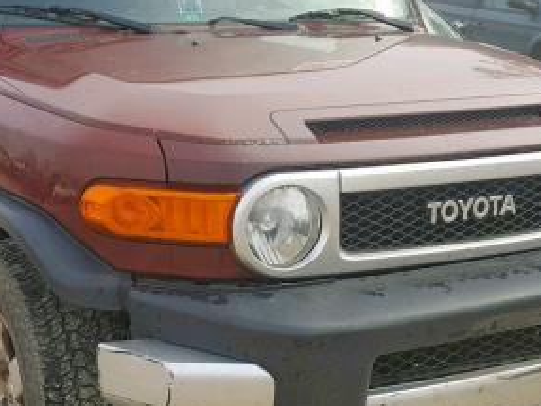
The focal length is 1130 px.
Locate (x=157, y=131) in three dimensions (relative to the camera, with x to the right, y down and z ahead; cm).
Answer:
(-27, -17, 268)

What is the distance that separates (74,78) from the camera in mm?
3032

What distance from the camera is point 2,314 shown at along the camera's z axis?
2.99m

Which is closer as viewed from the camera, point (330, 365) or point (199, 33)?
point (330, 365)

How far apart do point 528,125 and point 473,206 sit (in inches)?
12.3

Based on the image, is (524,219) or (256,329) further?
(524,219)

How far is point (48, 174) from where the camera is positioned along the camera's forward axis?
2.83 metres

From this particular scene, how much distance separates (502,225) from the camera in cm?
296

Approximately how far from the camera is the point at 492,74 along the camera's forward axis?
3.32 m

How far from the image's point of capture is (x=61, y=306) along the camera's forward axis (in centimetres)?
290

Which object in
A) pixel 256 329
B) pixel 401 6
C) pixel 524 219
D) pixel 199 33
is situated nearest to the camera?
pixel 256 329

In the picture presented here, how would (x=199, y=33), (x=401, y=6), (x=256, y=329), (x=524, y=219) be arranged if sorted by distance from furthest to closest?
(x=401, y=6)
(x=199, y=33)
(x=524, y=219)
(x=256, y=329)

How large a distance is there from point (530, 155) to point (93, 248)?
45.2 inches

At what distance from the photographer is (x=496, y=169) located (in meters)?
2.89

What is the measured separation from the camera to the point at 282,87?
2.95 meters

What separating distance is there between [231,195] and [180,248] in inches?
7.0

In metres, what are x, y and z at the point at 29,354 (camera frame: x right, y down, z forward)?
(-0.61, 0.38, 2.86)

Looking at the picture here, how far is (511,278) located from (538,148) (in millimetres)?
370

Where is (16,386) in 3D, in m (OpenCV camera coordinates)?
(-0.69, 0.50, 3.08)

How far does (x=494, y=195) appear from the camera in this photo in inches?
115

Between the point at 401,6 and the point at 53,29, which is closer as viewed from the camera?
the point at 53,29

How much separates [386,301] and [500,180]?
0.50m

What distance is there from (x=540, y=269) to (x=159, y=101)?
1065mm
